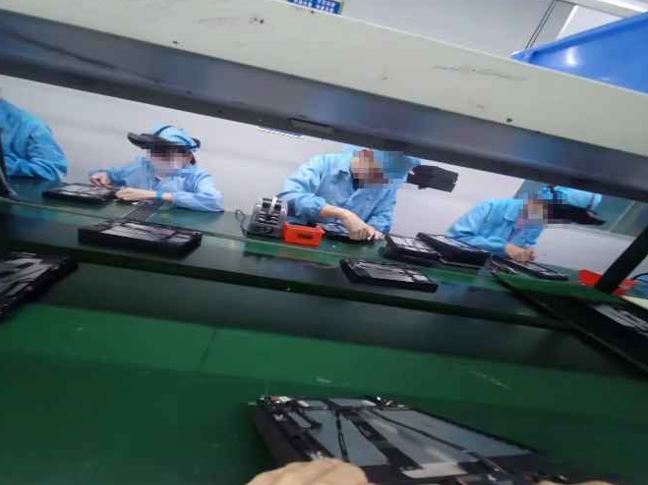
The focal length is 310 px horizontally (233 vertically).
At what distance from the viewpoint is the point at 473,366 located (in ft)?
1.697

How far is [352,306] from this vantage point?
4.125 feet

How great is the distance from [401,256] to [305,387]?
758mm

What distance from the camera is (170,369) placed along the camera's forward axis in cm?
35.6

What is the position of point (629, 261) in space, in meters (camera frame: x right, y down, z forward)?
(1.109, 0.095, 1.203)

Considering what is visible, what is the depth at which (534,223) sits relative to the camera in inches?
65.57

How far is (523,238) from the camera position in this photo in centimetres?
165.0

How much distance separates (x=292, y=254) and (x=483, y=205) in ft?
3.313

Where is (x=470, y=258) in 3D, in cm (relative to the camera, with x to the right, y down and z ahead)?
(53.6, 8.3, 118.9)

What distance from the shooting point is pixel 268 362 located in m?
0.406

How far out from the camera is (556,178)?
940 mm

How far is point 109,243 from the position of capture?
27.46 inches

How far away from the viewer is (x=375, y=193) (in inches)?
58.41

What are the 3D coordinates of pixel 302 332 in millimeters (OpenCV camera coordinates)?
(-89, 479, 1219)
